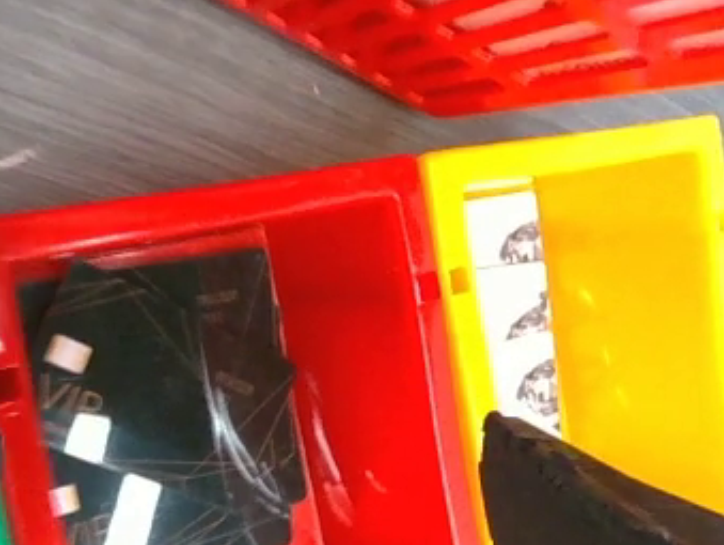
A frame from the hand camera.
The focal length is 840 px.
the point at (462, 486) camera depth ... 22.8 cm
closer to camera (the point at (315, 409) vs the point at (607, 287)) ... the point at (315, 409)
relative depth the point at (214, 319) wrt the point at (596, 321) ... -6.2 cm
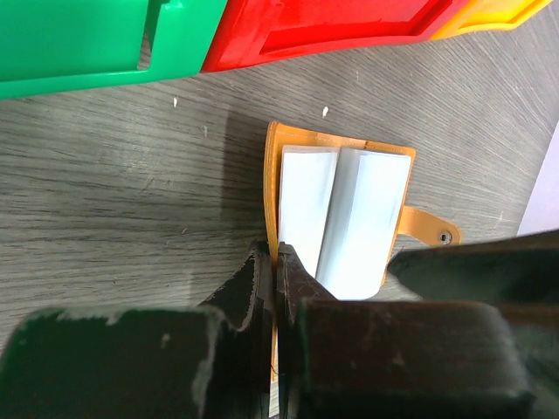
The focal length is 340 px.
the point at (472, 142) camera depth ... 31.1 cm
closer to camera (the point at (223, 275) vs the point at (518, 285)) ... the point at (518, 285)
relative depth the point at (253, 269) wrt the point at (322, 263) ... -8.8 cm
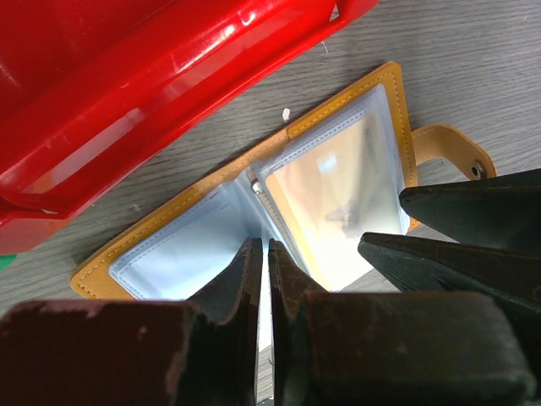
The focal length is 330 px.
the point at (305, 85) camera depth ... 13.2 cm
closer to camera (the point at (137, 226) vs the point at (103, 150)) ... the point at (103, 150)
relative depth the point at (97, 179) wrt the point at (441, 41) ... -7.1 cm
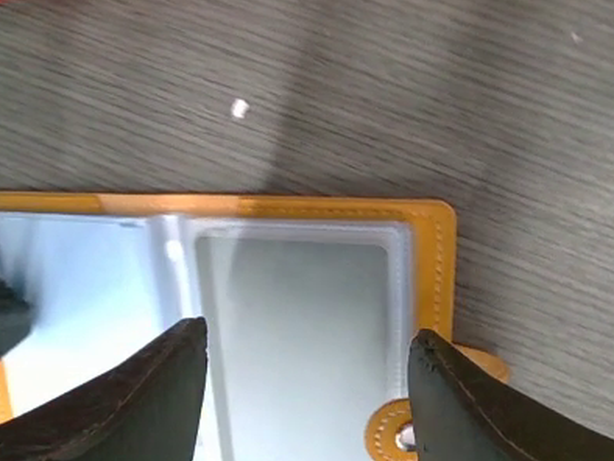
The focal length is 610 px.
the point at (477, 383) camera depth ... 10.3 cm
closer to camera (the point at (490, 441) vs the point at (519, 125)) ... the point at (490, 441)
